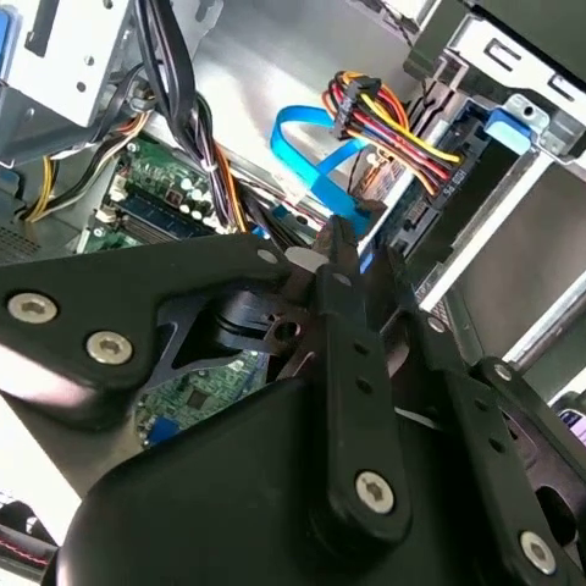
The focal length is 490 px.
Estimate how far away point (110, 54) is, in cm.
16.8
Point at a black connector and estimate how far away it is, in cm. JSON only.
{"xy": [365, 84], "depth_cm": 17.7}
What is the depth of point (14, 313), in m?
0.068
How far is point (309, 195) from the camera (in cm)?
29.1
